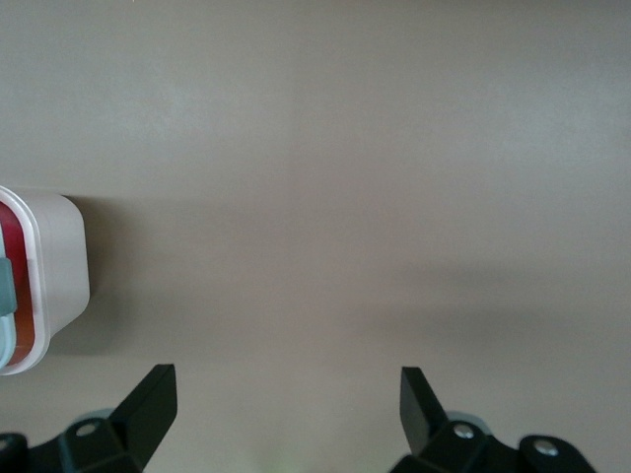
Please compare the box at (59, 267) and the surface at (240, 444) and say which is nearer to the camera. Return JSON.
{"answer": "box at (59, 267)"}
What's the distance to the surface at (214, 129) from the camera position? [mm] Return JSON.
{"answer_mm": 547}
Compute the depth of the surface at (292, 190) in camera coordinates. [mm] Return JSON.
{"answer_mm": 562}
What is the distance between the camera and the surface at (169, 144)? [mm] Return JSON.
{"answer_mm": 552}
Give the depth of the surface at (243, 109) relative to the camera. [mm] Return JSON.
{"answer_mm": 542}
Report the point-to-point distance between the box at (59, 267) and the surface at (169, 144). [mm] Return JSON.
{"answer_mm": 219}
